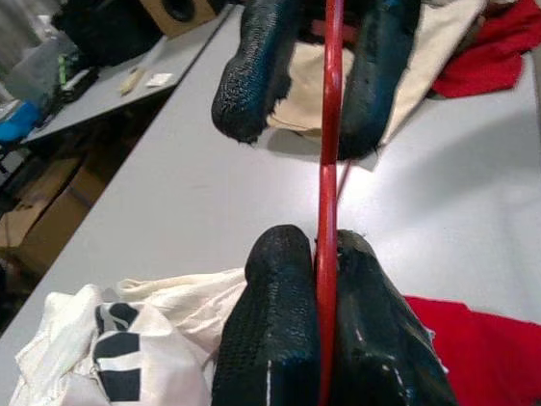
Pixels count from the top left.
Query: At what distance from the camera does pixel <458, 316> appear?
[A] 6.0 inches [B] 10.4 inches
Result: B
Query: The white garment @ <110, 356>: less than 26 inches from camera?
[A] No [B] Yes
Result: B
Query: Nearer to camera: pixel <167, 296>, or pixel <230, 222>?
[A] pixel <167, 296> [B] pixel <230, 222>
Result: A
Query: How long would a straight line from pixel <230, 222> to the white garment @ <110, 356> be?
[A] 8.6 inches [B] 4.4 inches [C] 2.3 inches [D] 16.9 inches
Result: A
